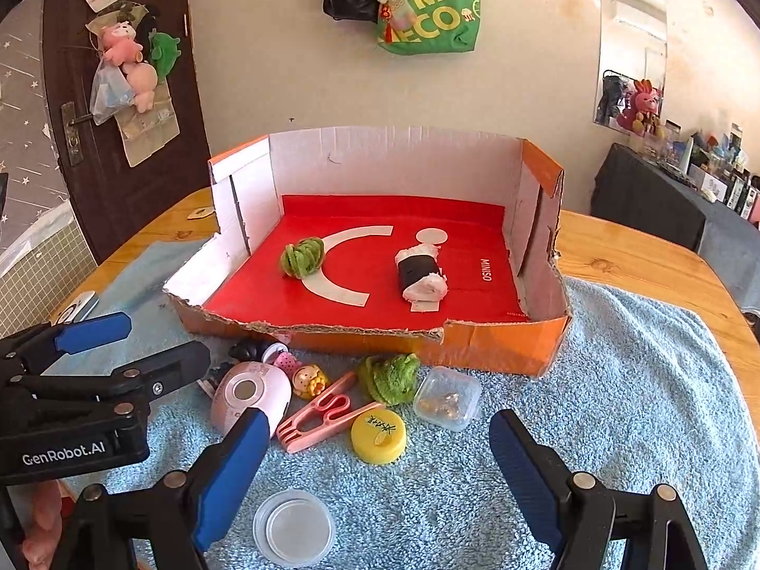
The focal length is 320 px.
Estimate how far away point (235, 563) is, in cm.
11.9
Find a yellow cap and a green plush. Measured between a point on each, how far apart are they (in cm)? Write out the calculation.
Yellow cap: at (378, 438), depth ≈ 16.2 cm
Green plush: at (389, 377), depth ≈ 17.8 cm
Gap across the image ≈ 3.1 cm
Depth gap = 17.8 - 16.2 = 1.6 cm
Distance = sqrt(gap across the image^2 + depth gap^2) = sqrt(3.1^2 + 1.6^2) = 3.5 cm
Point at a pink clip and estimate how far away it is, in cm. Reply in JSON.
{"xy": [321, 415], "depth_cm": 18.0}
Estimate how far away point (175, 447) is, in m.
0.17
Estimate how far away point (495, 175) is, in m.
0.29
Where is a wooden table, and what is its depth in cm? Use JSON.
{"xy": [642, 264], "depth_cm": 30.6}
